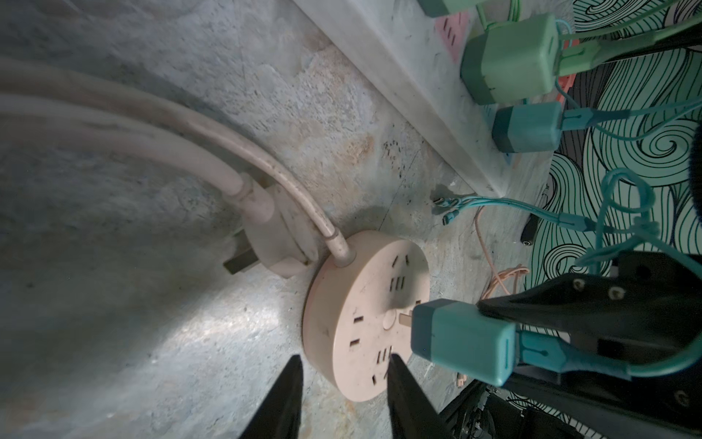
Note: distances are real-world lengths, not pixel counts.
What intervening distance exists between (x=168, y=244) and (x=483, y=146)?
24.0 cm

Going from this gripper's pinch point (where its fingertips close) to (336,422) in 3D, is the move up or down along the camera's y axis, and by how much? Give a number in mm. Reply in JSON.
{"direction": "down", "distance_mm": 89}

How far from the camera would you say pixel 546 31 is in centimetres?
13.5

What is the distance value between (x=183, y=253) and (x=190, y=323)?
0.096 ft

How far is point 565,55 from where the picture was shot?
147 millimetres

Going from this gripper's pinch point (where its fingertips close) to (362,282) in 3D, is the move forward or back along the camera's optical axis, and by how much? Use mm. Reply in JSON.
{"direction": "forward", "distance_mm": 41}

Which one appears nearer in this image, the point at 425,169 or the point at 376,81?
the point at 376,81

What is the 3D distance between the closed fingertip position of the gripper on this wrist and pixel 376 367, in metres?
0.075

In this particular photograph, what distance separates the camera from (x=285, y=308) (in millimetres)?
138

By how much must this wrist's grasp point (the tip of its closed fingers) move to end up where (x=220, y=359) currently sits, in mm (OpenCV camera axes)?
(-59, 9, 23)

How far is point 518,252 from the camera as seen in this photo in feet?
1.742

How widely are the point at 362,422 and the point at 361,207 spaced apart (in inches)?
7.00

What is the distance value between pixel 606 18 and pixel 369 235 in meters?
0.815

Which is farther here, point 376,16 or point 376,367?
point 376,367

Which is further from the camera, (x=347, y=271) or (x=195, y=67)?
(x=347, y=271)

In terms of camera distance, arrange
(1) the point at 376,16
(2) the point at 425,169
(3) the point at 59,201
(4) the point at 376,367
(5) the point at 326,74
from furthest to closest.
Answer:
(2) the point at 425,169
(4) the point at 376,367
(5) the point at 326,74
(1) the point at 376,16
(3) the point at 59,201

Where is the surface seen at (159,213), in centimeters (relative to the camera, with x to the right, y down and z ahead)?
(-6.9, -0.4, 9.1)

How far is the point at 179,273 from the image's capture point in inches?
3.91

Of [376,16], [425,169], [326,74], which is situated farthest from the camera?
[425,169]

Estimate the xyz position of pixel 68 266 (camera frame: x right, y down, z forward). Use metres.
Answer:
(-0.088, 0.012, 0.078)

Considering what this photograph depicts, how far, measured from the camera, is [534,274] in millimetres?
688

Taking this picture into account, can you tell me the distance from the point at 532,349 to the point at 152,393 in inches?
6.75

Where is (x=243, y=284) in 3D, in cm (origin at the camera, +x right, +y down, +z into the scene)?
(-4.9, 2.6, 11.8)

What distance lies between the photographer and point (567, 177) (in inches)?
25.74

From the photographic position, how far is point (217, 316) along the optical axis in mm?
113

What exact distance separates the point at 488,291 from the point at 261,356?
1.292 ft

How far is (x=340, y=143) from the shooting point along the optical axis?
5.69 inches
